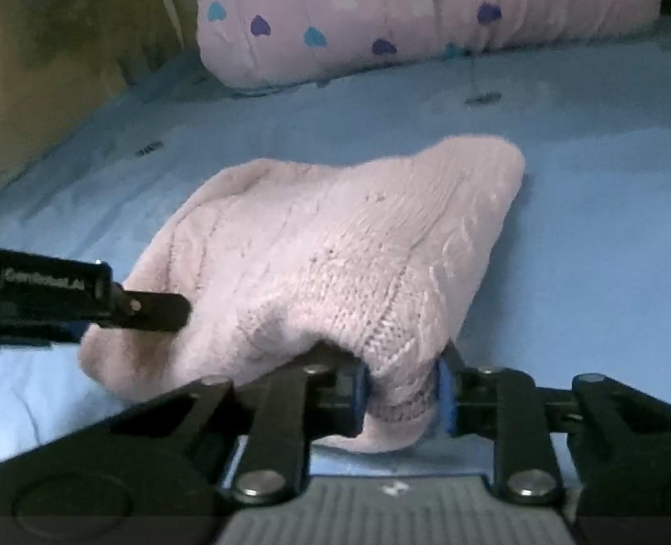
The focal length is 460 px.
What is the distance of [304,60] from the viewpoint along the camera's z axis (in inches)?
30.57

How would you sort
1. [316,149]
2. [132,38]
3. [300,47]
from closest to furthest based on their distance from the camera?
[316,149]
[300,47]
[132,38]

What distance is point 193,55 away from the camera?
144.3 cm

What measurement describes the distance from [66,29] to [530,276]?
4.582ft

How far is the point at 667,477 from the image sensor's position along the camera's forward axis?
0.05 metres

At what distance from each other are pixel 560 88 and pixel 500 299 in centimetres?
39.1

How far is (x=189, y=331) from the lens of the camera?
18.7 cm

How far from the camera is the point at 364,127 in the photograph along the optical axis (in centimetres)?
54.6

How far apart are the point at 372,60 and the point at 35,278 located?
731 mm

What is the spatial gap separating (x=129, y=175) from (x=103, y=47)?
827 millimetres

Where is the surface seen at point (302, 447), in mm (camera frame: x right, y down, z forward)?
(-6, 28, 70)

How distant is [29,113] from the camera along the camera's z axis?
994 mm

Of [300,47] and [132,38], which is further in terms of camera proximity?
[132,38]

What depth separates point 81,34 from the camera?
3.622 feet

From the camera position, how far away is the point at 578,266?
238 mm

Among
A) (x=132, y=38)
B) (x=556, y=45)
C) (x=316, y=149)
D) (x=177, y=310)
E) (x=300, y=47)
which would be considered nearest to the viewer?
(x=177, y=310)

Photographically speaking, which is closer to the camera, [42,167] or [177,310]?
[177,310]

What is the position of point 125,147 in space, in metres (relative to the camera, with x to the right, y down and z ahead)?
(-0.455, -0.255, 0.894)

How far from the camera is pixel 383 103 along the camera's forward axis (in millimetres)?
609

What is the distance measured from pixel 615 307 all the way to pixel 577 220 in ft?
0.28

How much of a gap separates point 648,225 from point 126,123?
118.7 cm

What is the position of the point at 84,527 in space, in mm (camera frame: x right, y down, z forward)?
(-33, 33, 47)

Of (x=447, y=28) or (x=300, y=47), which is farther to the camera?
(x=300, y=47)
